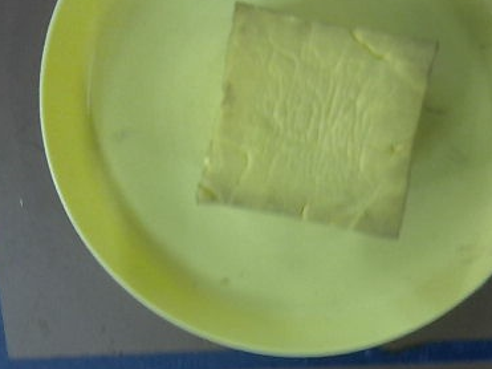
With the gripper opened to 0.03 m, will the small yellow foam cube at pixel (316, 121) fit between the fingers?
No.
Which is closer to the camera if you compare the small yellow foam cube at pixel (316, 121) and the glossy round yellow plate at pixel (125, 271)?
The small yellow foam cube.
